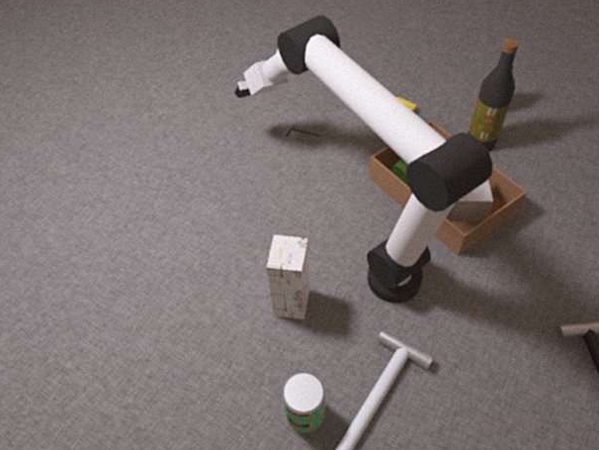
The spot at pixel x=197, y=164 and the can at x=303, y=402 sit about 0.73 metres from each other.
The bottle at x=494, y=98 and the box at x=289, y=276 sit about 0.66 metres from each other.
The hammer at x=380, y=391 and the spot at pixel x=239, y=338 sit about 0.30 metres from each other.
